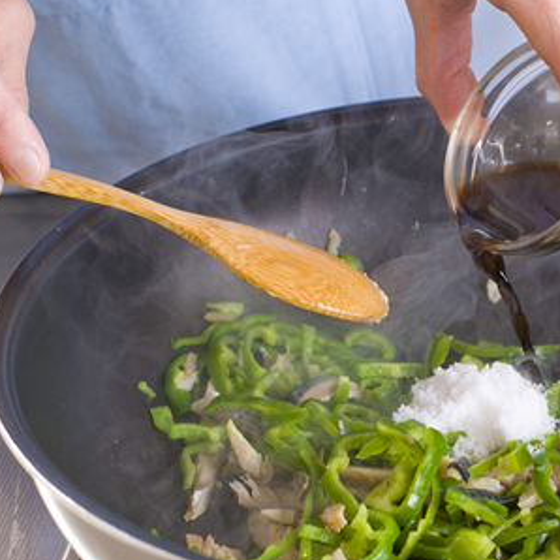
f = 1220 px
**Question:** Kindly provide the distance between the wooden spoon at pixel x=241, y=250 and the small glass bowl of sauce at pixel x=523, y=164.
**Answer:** about 8.6 centimeters

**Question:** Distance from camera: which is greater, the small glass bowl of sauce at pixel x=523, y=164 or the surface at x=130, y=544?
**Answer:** the small glass bowl of sauce at pixel x=523, y=164

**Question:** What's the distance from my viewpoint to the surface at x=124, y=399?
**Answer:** about 37.0 centimeters

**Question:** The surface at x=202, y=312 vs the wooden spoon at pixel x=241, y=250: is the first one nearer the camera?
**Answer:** no

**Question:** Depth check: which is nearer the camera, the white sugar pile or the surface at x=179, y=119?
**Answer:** the white sugar pile

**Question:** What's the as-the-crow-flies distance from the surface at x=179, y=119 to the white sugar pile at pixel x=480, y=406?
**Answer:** about 17.5 centimeters

